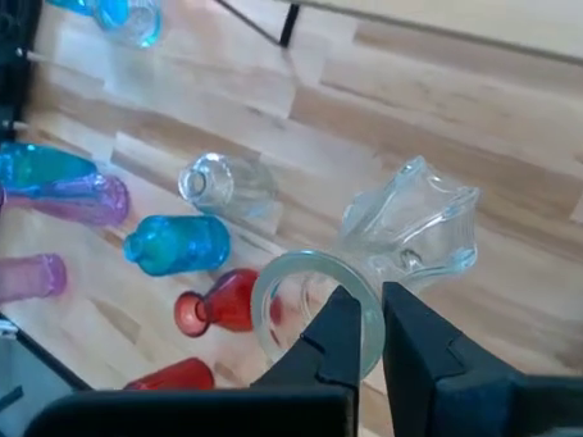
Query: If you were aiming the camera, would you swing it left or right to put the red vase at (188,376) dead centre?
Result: left
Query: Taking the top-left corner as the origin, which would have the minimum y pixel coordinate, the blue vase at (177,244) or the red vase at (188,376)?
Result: the blue vase
